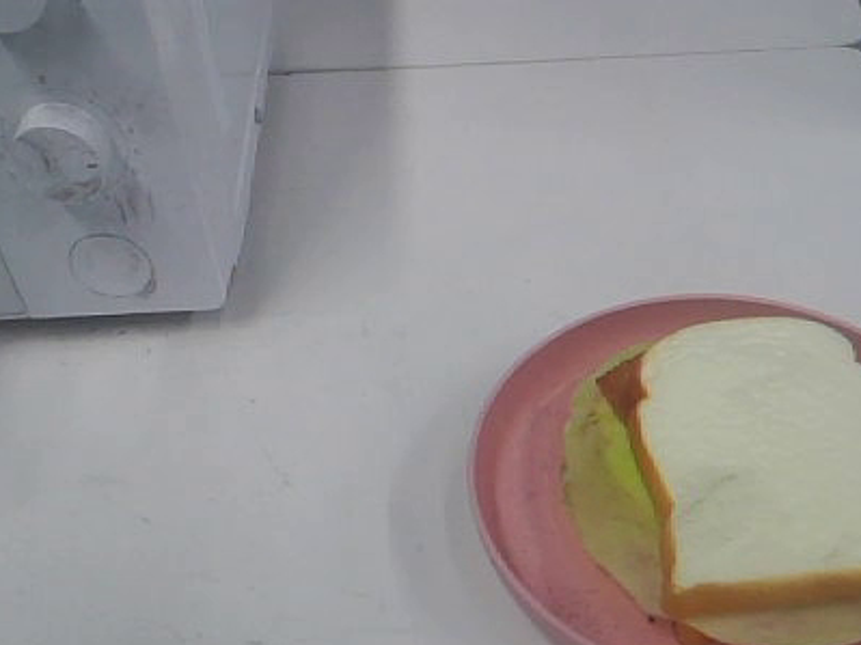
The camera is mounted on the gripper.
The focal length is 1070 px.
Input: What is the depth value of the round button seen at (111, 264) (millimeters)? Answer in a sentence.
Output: The distance from the camera to the round button seen at (111, 264) comes out to 492 millimetres.
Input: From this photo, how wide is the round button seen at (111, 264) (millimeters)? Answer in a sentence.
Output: The true width of the round button seen at (111, 264) is 36 millimetres.
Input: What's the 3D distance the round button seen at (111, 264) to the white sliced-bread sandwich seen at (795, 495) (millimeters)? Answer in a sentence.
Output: The estimated distance from the white sliced-bread sandwich seen at (795, 495) to the round button seen at (111, 264) is 318 millimetres.
